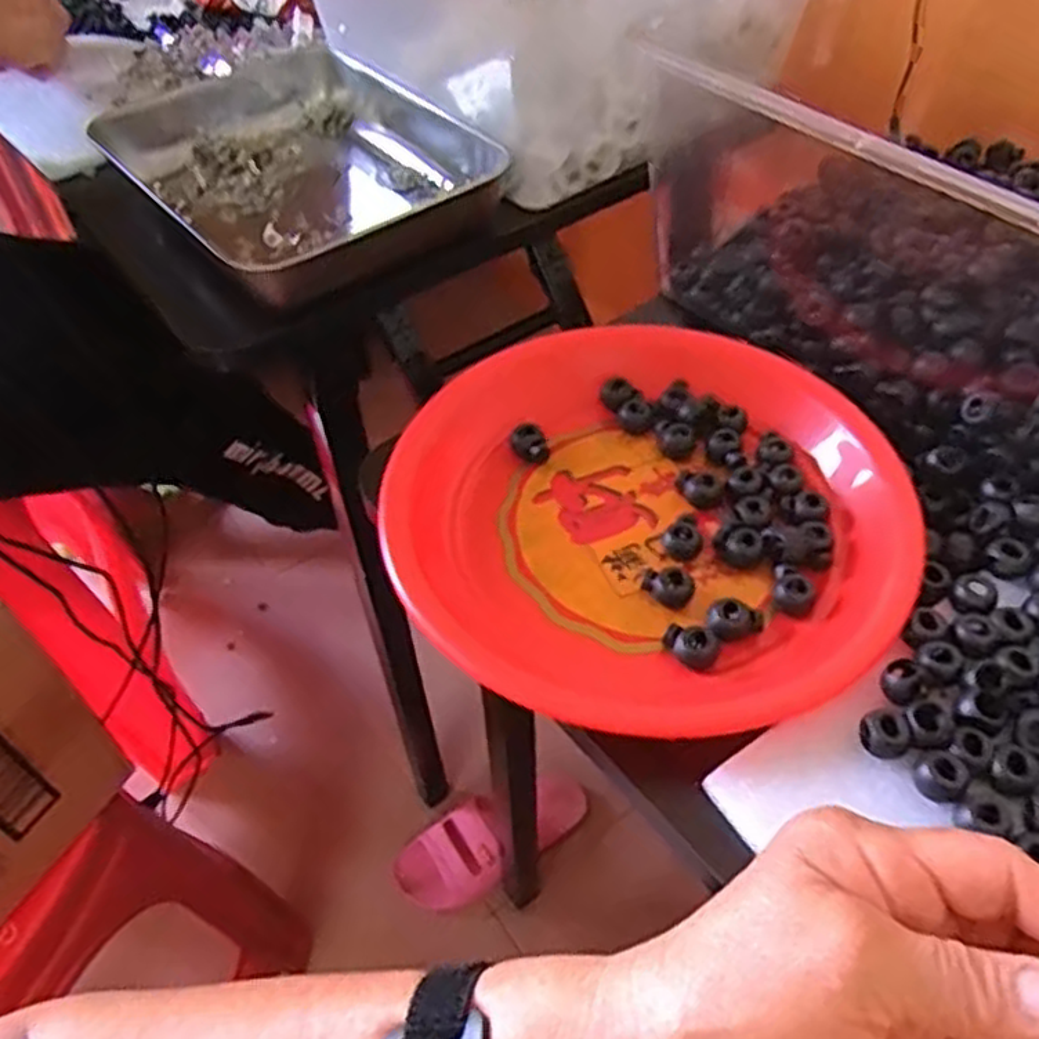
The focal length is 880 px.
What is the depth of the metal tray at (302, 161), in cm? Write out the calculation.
Edges: (89, 127), (507, 169)
True size ≈ 29.4 cm
Apparent size = sqrt((507 - 89)^2 + (169 - 127)^2) = 420 px
Depth = focal length * true size / apparent size = 880 * 29.4 / 420 = 61.6 cm
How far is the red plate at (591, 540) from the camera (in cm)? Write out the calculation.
Edges: (378, 530), (924, 530)
True size ≈ 25.0 cm
Apparent size = 924 - 378 = 546 px
Depth = focal length * true size / apparent size = 880 * 25.0 / 546 = 40.3 cm
